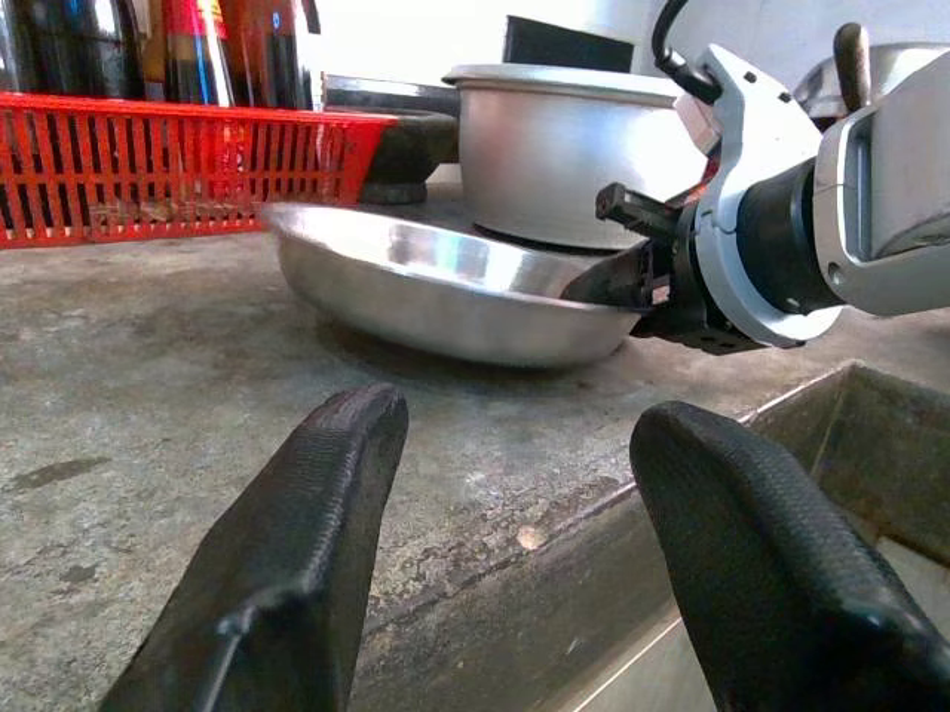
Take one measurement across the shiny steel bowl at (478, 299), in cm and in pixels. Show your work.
True size ≈ 14.7 cm
Edges: (279, 255), (628, 332)
Size in pixels = √((628 - 279)² + (332 - 255)²) = 357 px
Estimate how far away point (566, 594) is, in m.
0.179
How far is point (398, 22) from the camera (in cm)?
70.9
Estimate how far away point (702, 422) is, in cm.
9.0
